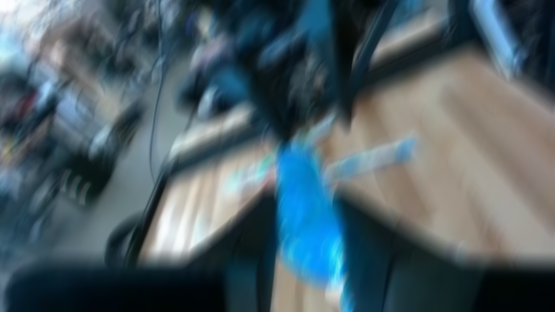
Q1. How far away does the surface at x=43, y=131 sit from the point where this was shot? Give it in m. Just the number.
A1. 2.96

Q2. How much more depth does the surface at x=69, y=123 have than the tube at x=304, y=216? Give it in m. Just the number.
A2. 3.41

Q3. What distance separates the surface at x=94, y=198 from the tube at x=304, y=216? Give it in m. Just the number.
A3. 3.41

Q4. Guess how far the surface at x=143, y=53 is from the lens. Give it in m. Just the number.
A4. 4.47

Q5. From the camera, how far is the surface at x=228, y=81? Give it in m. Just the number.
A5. 0.21

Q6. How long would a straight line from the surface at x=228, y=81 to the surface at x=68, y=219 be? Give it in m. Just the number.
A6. 3.53

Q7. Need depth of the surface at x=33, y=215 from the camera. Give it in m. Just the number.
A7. 2.77

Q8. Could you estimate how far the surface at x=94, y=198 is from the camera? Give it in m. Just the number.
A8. 2.88

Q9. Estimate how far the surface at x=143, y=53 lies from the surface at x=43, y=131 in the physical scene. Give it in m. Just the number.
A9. 2.08

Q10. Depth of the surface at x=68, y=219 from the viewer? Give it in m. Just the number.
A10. 2.90

